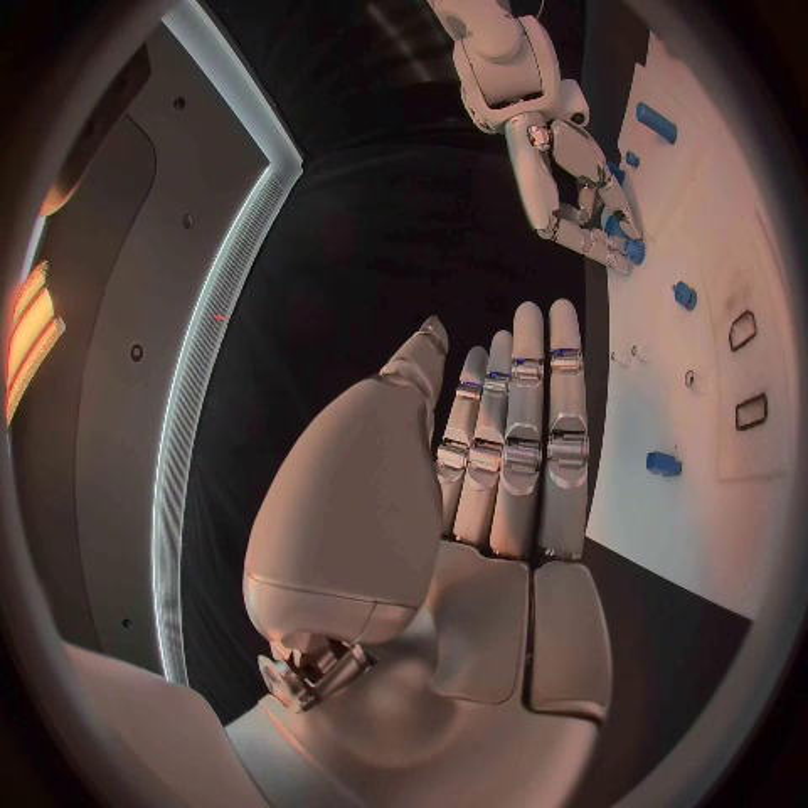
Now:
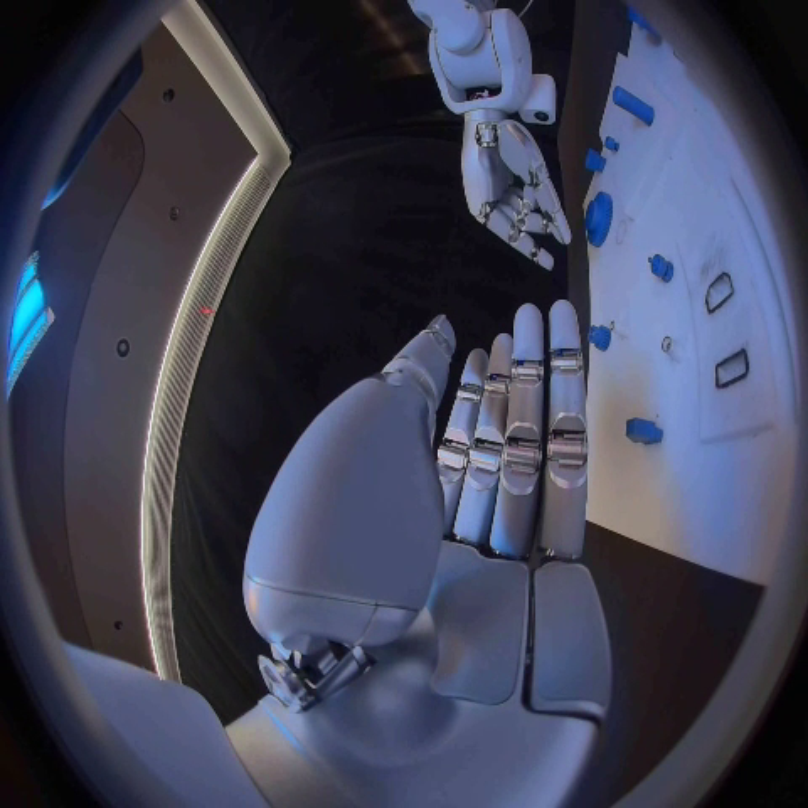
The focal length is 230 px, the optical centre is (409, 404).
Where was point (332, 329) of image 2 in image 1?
[345, 338]
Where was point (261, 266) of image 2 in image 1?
[274, 274]
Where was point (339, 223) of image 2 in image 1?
[351, 231]
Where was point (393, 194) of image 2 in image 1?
[405, 202]
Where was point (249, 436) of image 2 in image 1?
[262, 444]
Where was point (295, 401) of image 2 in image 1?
[308, 410]
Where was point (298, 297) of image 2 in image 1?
[311, 305]
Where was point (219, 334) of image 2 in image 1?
[232, 340]
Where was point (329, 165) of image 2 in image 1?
[340, 173]
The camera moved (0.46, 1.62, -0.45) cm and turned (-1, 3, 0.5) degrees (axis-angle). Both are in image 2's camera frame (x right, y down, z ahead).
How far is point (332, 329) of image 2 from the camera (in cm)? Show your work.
Match in image 1: (345, 338)
Lens distortion: too large to triangulate
Estimated depth ≈ 77.7 cm
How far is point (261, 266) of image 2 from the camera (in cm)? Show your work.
Match in image 1: (274, 274)
Lens distortion: too large to triangulate
Estimated depth ≈ 101.9 cm
